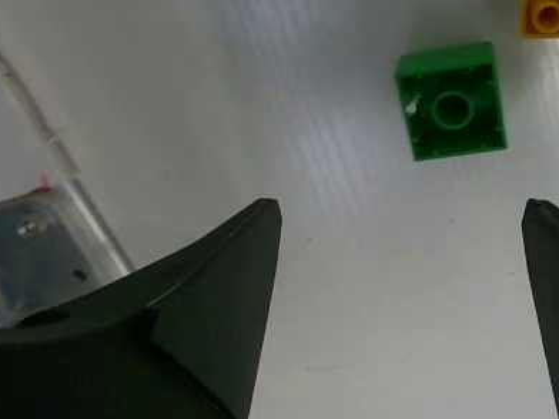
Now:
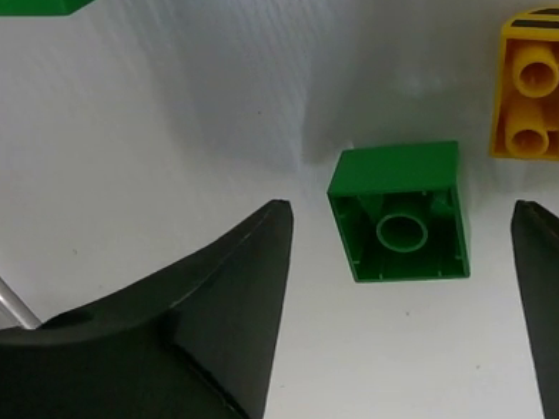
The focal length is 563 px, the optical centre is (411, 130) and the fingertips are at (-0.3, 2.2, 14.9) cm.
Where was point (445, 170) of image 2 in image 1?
[486, 53]
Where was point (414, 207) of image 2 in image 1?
[462, 84]
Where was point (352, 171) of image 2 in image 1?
[413, 61]
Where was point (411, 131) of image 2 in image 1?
[456, 36]
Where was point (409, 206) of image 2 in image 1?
[458, 86]
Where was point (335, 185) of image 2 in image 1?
[401, 70]
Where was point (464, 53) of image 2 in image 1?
out of view
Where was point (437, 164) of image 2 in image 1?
[479, 51]
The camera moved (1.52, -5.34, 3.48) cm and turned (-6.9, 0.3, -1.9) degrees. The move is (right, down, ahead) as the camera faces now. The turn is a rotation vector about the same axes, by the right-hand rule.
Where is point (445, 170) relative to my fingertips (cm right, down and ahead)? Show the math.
Match in image 1: (486, 53)
Lens distortion: small
With the camera's turn undone = (486, 53) rotated by (6.9, -0.3, 1.9) degrees = (488, -15)
Shift in y = -15 - 170 = -185 px
Pixels from centre = -15 - 130 = -145 px
Depth = (focal length * move down - pixels from centre * move ahead) / shift = (563 * (-5.34) - (-145) * 3.48) / (-185) = (-3006.42 - (-504.6)) / (-185) = -2501.82 / (-185) = 13.5 cm
Right of the camera = (x - centre x) * depth / focal length = (445 - 411) * 13.5 / 563 = 0.8 cm
Down from the camera = (y - centre y) * depth / focal length = (170 - 130) * 13.5 / 563 = 1.0 cm
From the fingertips = (right, down, depth) - fingertips = (0.8, 1.0, 13.5) - (-0.3, 2.2, 14.9) = (1.1, -1.2, -1.4) cm
Between the fingers? no
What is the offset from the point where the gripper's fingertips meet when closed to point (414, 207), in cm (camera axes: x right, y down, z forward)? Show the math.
Match in image 1: (462, 84)
Lens distortion: small
With the camera's turn undone = (462, 84) rotated by (6.9, -0.3, 1.9) degrees = (463, 16)
Shift in y = 16 - 207 = -191 px
Pixels from centre = 16 - 130 = -114 px
Depth = (focal length * move down - pixels from centre * move ahead) / shift = (563 * (-5.34) - (-114) * 3.48) / (-191) = (-3006.42 - (-396.72)) / (-191) = -2609.7 / (-191) = 13.7 cm
Right of the camera = (x - centre x) * depth / focal length = (414 - 411) * 13.7 / 563 = 0.1 cm
Down from the camera = (y - centre y) * depth / focal length = (207 - 130) * 13.7 / 563 = 1.9 cm
From the fingertips = (right, down, depth) - fingertips = (0.1, 1.9, 13.7) - (-0.3, 2.2, 14.9) = (0.4, -0.3, -1.2) cm
Between the fingers? maybe
